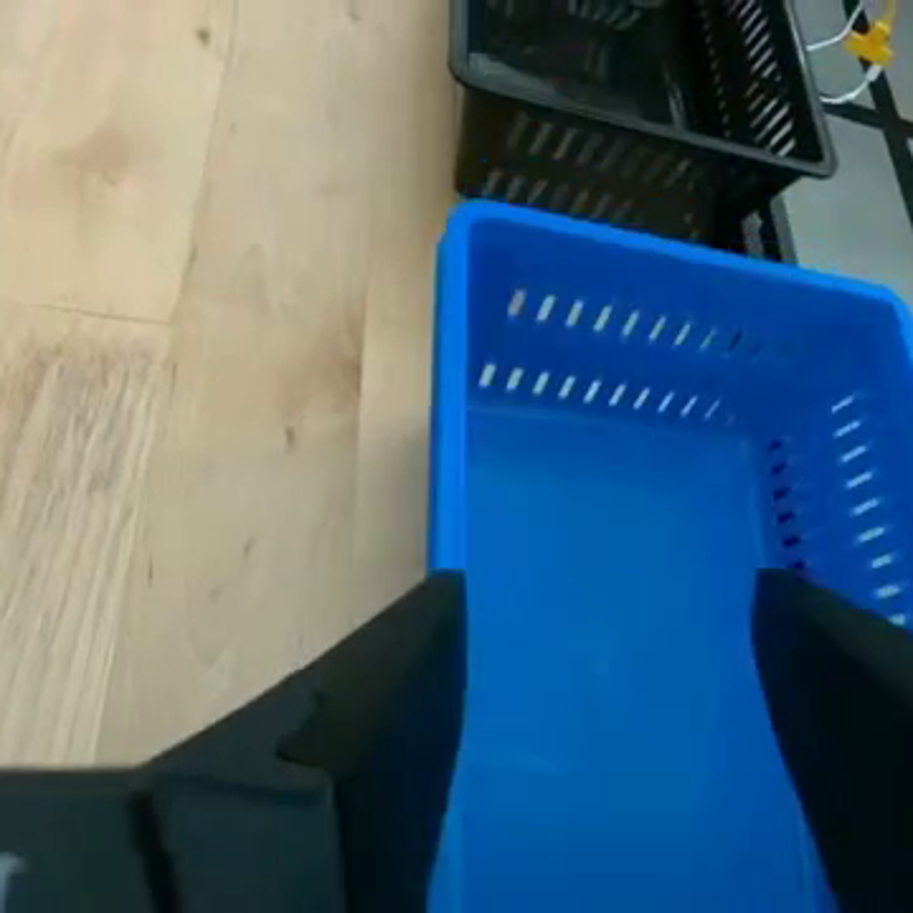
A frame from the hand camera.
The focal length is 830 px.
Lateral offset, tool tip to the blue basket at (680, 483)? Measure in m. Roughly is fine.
For the blue basket at (680, 483): 0.03 meters right.
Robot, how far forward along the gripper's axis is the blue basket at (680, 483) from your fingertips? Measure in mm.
114 millimeters forward.
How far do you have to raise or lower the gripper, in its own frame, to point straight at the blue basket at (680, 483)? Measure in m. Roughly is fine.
The gripper should go 0.03 meters down.
